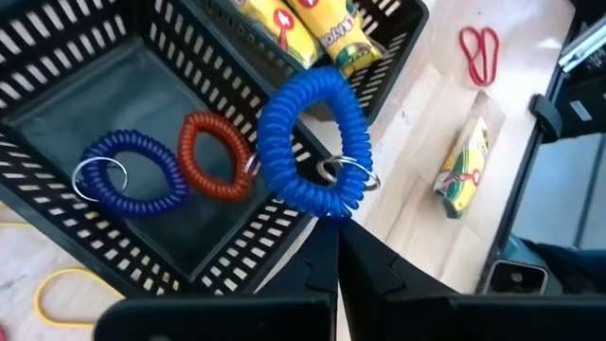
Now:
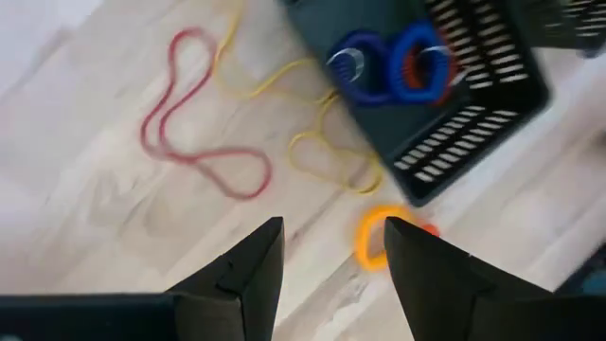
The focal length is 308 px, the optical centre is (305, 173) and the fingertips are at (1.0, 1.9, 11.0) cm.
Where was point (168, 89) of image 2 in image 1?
out of view
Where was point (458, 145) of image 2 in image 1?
[261, 243]
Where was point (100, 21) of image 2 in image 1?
out of view
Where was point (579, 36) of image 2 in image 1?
[360, 107]
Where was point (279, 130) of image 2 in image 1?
[19, 276]
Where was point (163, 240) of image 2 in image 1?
out of view
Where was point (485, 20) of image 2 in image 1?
[243, 94]
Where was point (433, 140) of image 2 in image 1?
[241, 240]
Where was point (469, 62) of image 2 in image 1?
[252, 140]
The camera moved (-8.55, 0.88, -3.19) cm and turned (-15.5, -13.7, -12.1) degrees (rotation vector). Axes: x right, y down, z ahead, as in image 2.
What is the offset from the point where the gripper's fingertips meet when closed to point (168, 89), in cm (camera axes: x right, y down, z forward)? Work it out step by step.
Match in image 1: out of view, so can't triangulate
Depth by eye ≈ 19.1 cm
Right of the camera = (x − centre x) × depth ÷ focal length = (168 − 305) × 19.1 ÷ 308 = -8.5 cm
Down from the camera = (y − centre y) × depth ÷ focal length = (89 − 173) × 19.1 ÷ 308 = -5.2 cm
From the fingertips = (right, down, depth) − fingertips = (-8.5, -5.2, 19.1) − (1.0, 1.9, 11.0) = (-9.5, -7.1, 8.1) cm
Is that point where the fingertips would close? no
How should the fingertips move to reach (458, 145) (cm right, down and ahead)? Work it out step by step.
Match in image 1: (261, 243)
Lens distortion: small
Corrected for the turn = (261, 243) rotated by (15.5, 13.7, 12.1) degrees = (330, 156)
Disparity in x = 330 − 458 = -128 px
Pixels from centre = 330 − 305 = 25 px
Depth = (focal length × move right − pixels from centre × move ahead) ÷ disparity = (308 × (-8.55) − 25 × (-3.19)) ÷ (-128) = (-2633.4 − (-79.75)) ÷ (-128) = -2553.65 ÷ (-128) = 20.0 cm
Right of the camera = (x − centre x) × depth ÷ focal length = (458 − 305) × 20.0 ÷ 308 = 9.9 cm
Down from the camera = (y − centre y) × depth ÷ focal length = (145 − 173) × 20.0 ÷ 308 = -1.8 cm
From the fingertips = (right, down, depth) − fingertips = (9.9, -1.8, 20.0) − (1.0, 1.9, 11.0) = (8.9, -3.7, 9.0) cm
Is that point where the fingertips would close? no
